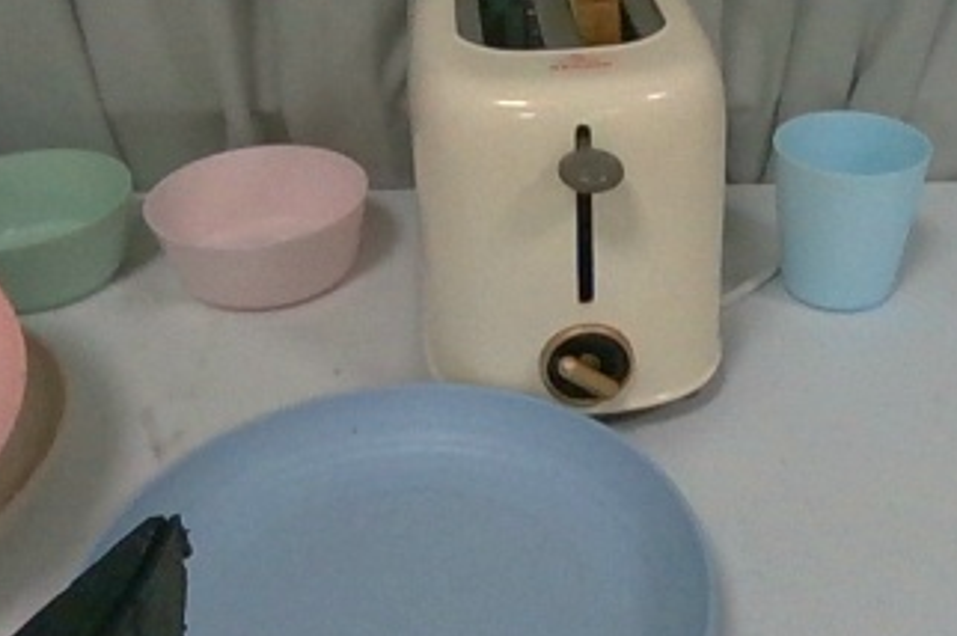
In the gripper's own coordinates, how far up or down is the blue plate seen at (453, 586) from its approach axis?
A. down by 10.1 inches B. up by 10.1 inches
A.
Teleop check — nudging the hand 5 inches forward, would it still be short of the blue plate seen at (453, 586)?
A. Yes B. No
A.
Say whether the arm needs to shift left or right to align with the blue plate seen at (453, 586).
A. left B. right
A.
